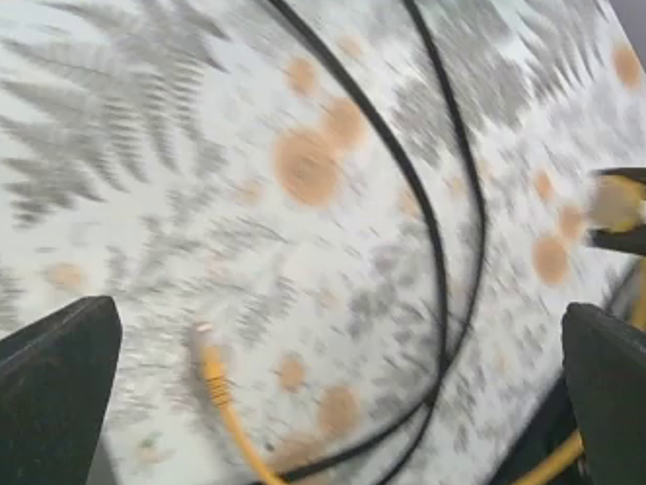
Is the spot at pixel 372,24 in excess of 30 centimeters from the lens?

Yes

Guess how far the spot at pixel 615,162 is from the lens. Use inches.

~24.8 inches

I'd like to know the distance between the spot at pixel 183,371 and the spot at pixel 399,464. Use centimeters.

~14.7 centimeters

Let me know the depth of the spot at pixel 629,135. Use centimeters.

~64.6 centimeters

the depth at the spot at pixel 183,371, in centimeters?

~38.7 centimeters

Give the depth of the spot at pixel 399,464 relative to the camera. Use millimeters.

~450 millimeters

